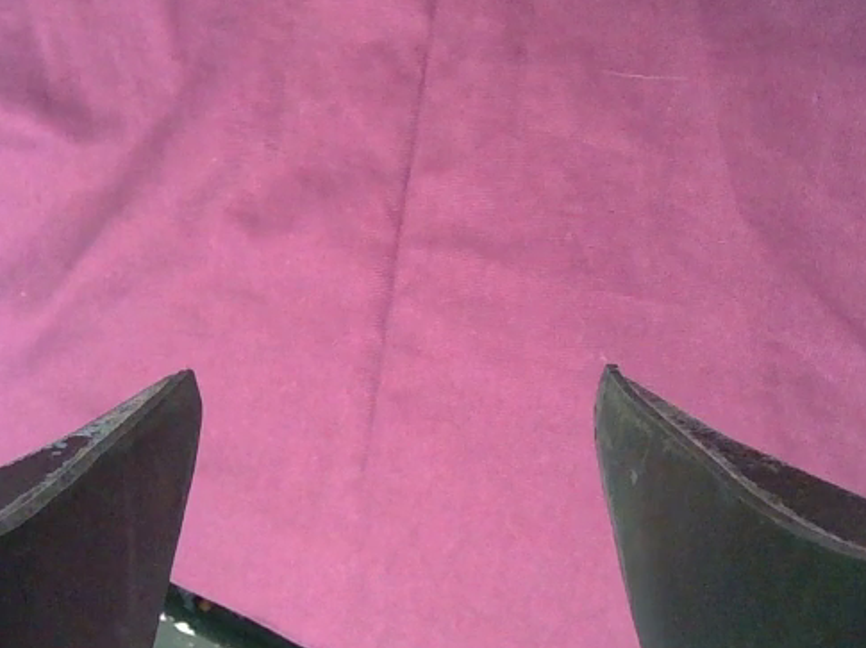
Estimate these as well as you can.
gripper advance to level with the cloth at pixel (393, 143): 14.1 centimeters
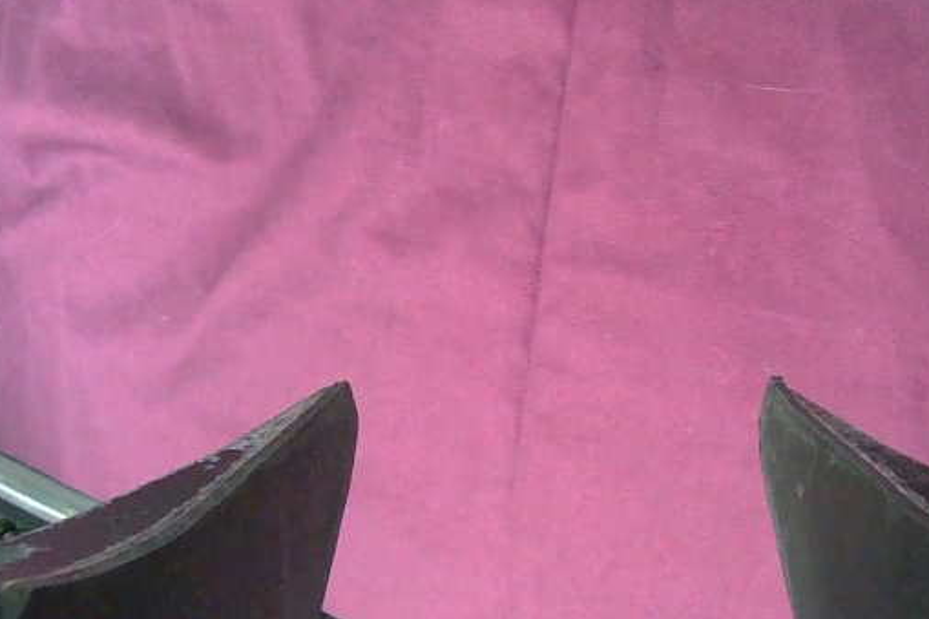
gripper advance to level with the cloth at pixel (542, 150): 14.2 centimeters
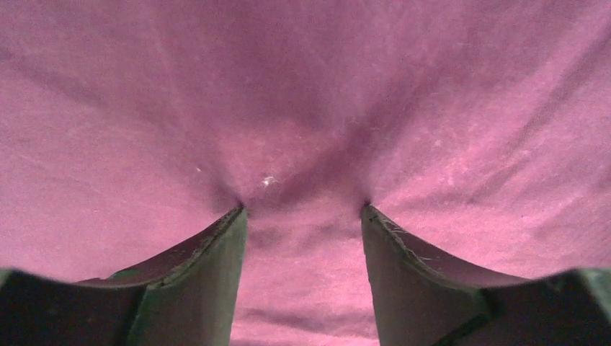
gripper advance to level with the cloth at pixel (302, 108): 0.9 centimeters
